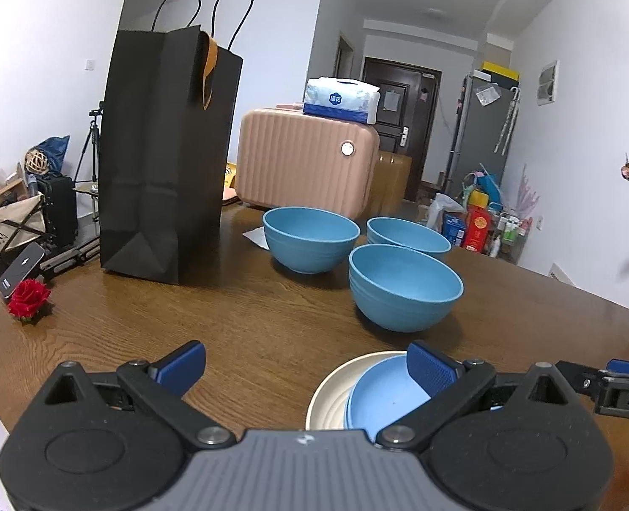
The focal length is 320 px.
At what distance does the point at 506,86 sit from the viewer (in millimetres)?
2399

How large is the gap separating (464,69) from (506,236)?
341.8 centimetres

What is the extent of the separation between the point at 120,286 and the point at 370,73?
16.261 feet

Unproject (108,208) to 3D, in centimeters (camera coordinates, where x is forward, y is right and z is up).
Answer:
(35.1, -27.0, 6.4)

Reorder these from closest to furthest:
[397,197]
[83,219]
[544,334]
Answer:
[544,334] → [397,197] → [83,219]

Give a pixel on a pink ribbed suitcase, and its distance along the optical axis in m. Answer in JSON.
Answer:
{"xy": [304, 165], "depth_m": 0.670}

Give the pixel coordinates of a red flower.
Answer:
[28, 299]

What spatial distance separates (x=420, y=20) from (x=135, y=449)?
4893 mm

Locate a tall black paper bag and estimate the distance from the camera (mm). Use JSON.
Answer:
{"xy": [165, 169], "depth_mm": 339}

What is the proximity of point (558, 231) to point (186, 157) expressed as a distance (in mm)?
1873

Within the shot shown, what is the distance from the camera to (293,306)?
405 millimetres

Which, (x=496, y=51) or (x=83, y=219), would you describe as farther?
(x=496, y=51)

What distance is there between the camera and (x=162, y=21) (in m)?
2.60

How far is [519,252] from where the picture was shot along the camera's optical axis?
6.369 ft

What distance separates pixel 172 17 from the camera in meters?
2.56

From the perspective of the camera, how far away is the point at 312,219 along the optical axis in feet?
1.81

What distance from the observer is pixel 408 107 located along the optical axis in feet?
14.06

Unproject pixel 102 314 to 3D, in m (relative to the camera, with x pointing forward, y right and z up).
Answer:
(0.312, -0.253, -0.068)

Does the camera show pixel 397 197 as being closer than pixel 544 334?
No

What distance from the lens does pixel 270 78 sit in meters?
2.63
